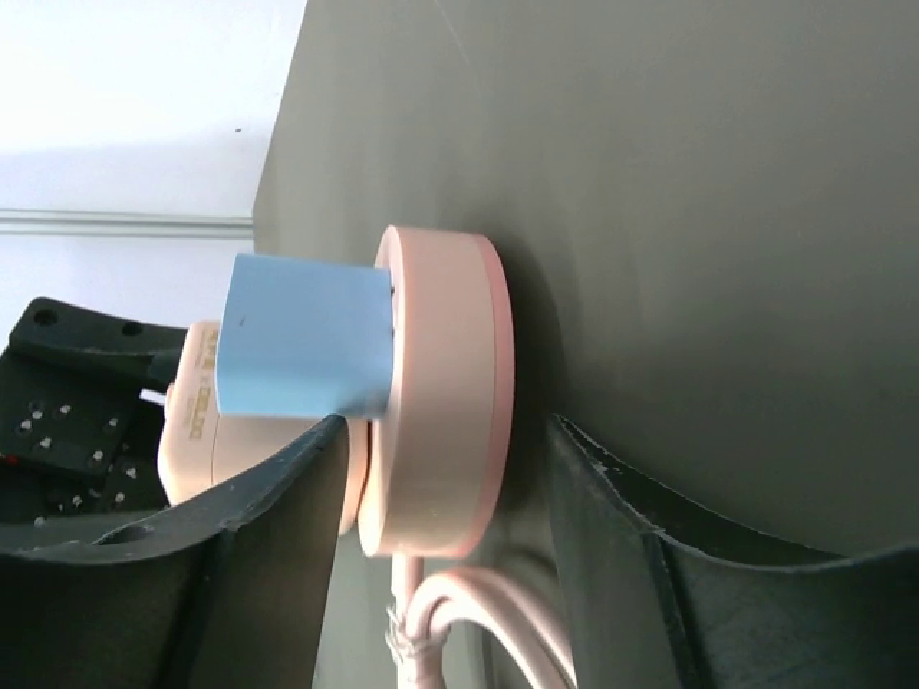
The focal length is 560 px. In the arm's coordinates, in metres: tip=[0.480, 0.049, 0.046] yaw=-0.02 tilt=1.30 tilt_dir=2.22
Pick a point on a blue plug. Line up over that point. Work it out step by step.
Blue plug: pixel (309, 338)
Going straight down, the gripper lands at: (445, 425)
Offset right in the image ≈ -0.005 m
Offset up in the image ≈ 0.023 m
Image right, in the arm's axes = (cos(yaw), sin(yaw)) = (cos(-0.02), sin(-0.02)) = (1.000, -0.020)
Image up, in the arm's axes = (-sin(yaw), cos(yaw)) = (0.020, 1.000)
Move = offset right × image right + offset up × image up = -0.005 × (1.000, -0.020) + 0.023 × (0.020, 1.000) = (-0.005, 0.023) m
Target = tip + move = (0.480, 0.049) + (-0.005, 0.023) = (0.475, 0.072) m
Length of the move = √((-0.005)² + 0.023²) = 0.024 m
Already lined up (within 0.02 m)? 0.024 ≥ 0.02, so no
